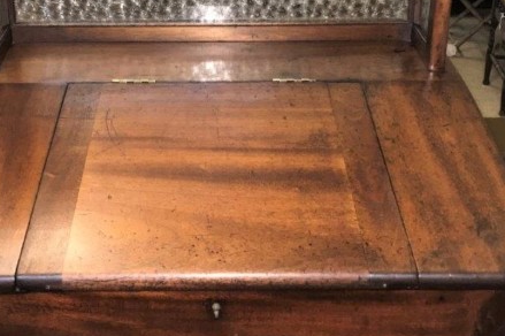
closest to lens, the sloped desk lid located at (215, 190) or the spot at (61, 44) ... the sloped desk lid located at (215, 190)
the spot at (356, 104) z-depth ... 1.63 metres
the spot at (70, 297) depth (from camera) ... 1.38 metres
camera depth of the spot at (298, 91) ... 1.66 metres
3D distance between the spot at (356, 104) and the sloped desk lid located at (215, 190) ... 0.25 metres
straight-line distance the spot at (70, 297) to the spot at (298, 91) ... 0.43 metres
